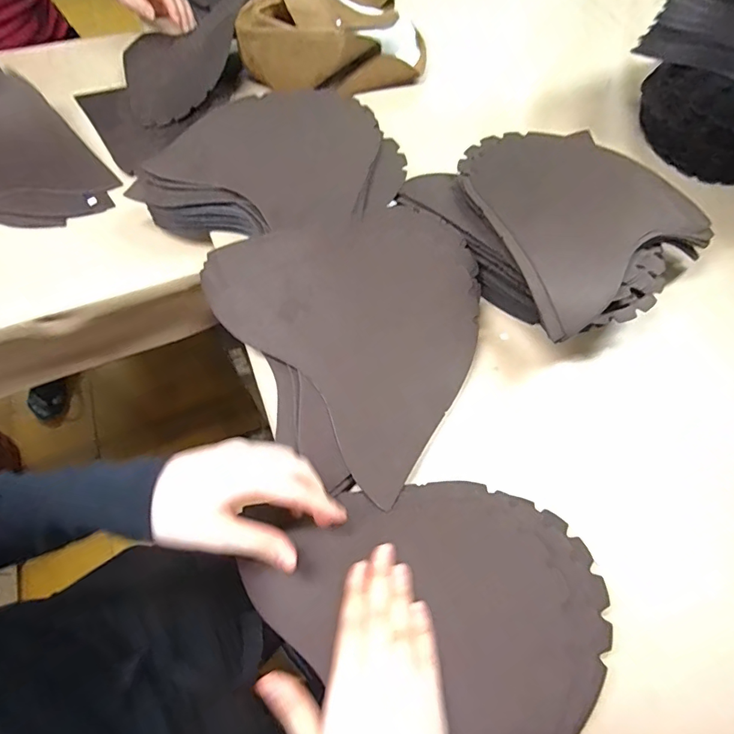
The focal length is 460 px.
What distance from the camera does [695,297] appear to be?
501mm

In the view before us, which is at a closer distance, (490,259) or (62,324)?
(490,259)

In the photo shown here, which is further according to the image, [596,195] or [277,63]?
[277,63]

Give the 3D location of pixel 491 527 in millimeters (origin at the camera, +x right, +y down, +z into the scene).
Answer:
(98, 126, 361)

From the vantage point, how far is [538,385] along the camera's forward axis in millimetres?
452

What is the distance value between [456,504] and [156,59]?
707mm

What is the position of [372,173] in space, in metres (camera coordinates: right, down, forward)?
(0.006, -0.209, 0.497)

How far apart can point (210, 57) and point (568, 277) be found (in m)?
0.531

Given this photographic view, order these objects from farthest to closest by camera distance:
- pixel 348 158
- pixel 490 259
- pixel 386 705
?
pixel 348 158, pixel 490 259, pixel 386 705

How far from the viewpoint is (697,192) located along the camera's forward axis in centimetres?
57.0

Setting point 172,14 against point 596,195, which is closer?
point 596,195

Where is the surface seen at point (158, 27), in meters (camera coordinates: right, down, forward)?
(-0.300, -0.487, 0.660)

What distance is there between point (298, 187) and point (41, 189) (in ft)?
1.107

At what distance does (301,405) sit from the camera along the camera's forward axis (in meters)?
0.418

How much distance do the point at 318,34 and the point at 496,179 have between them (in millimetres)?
306

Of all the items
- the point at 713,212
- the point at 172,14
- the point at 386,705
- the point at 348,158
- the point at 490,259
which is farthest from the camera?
the point at 172,14

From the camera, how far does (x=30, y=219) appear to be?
21.91 inches

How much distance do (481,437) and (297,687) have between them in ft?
0.798

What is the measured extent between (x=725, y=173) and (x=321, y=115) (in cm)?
49.9

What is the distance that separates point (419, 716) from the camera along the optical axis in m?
0.285

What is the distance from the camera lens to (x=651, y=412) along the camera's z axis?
17.68 inches

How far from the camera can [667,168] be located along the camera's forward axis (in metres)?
0.591

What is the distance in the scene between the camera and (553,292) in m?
0.405
